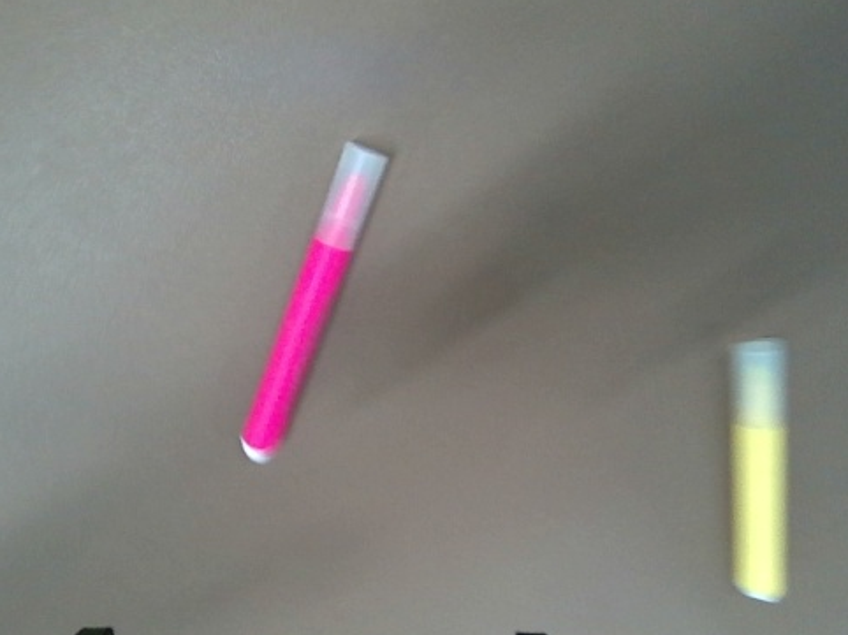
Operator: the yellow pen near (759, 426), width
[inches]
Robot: 0.9 in
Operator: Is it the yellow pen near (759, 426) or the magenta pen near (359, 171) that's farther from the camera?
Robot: the yellow pen
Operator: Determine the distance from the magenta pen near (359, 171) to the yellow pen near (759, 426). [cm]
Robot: 19.7 cm
